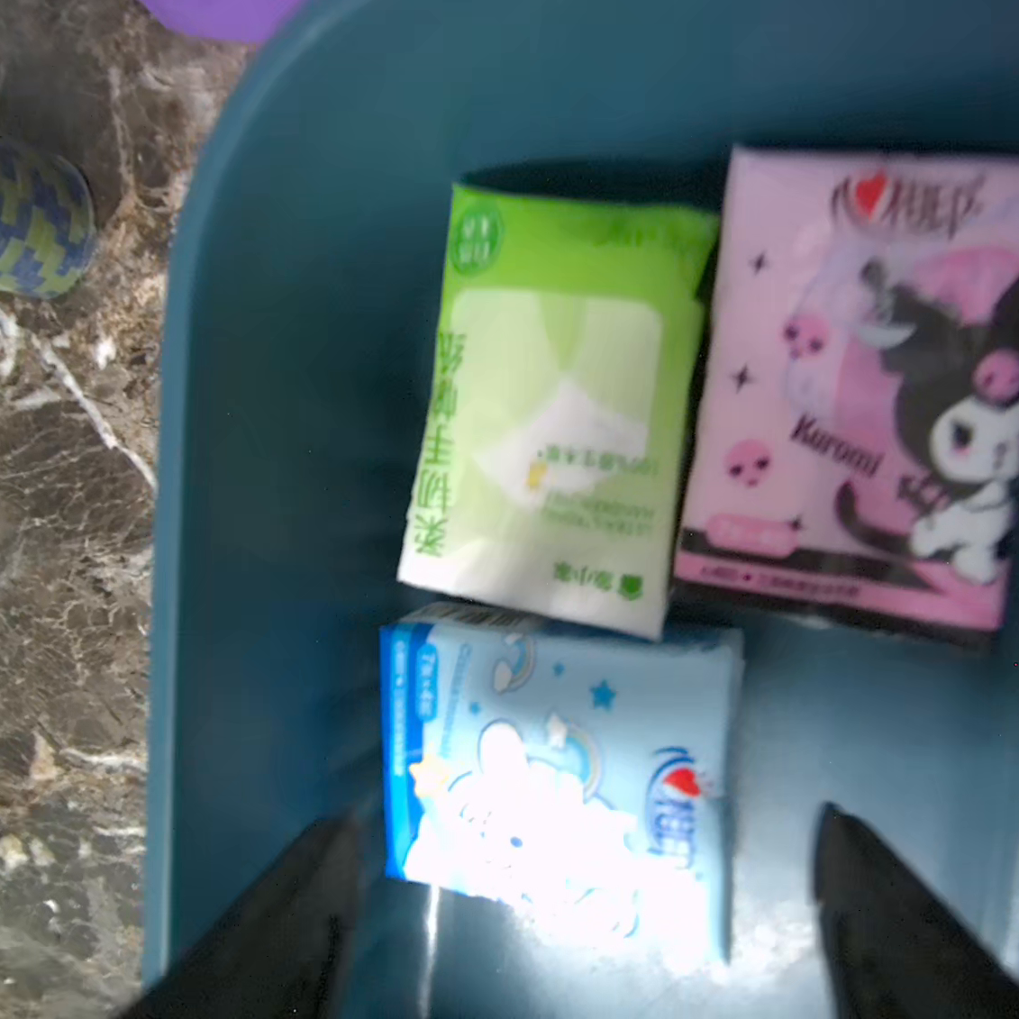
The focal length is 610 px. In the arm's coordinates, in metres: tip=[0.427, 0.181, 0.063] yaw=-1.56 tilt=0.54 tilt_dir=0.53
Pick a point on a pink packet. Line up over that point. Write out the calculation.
Pink packet: pixel (863, 386)
Going straight down, the gripper lands at: (610, 783)
Gap right in the image ≈ 0.041 m
Gap up in the image ≈ 0.067 m
Image right, in the arm's axes = (cos(yaw), sin(yaw)) = (cos(-1.56), sin(-1.56)) = (0.011, -1.000)
Image up, in the arm's axes = (-sin(yaw), cos(yaw)) = (1.000, 0.011)
Move = gap right × image right + gap up × image up = 0.041 × (0.011, -1.000) + 0.067 × (1.000, 0.011) = (0.067, -0.040) m
Goal = tip + move = (0.427, 0.181) + (0.067, -0.040) = (0.494, 0.141) m
Length of the move = √(0.067² + (-0.040)²) = 0.078 m
Lined up to begin with (within 0.02 m)? 0.078 ≥ 0.02, so no
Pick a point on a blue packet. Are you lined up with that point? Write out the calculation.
Blue packet: pixel (566, 714)
Going straight down, the gripper lands at: (610, 783)
Gap right in the image ≈ -0.009 m
Gap up in the image ≈ 0.012 m
Image right, in the arm's axes = (cos(yaw), sin(yaw)) = (cos(-1.56), sin(-1.56)) = (0.011, -1.000)
Image up, in the arm's axes = (-sin(yaw), cos(yaw)) = (1.000, 0.011)
Move = gap right × image right + gap up × image up = -0.009 × (0.011, -1.000) + 0.012 × (1.000, 0.011) = (0.012, 0.009) m
Goal = tip + move = (0.427, 0.181) + (0.012, 0.009) = (0.439, 0.190) m
Length of the move = √(0.012² + 0.009²) = 0.015 m
Lined up (within 0.02 m)? 0.015 < 0.02, so yes
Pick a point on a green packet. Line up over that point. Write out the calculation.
Green packet: pixel (556, 406)
Going straight down, the gripper lands at: (610, 783)
Gap right in the image ≈ -0.009 m
Gap up in the image ≈ 0.065 m
Image right, in the arm's axes = (cos(yaw), sin(yaw)) = (cos(-1.56), sin(-1.56)) = (0.011, -1.000)
Image up, in the arm's axes = (-sin(yaw), cos(yaw)) = (1.000, 0.011)
Move = gap right × image right + gap up × image up = -0.009 × (0.011, -1.000) + 0.065 × (1.000, 0.011) = (0.065, 0.010) m
Goal = tip + move = (0.427, 0.181) + (0.065, 0.010) = (0.492, 0.191) m
Length of the move = √(0.065² + 0.010²) = 0.066 m
Lined up to begin with (within 0.02 m)? 0.066 ≥ 0.02, so no
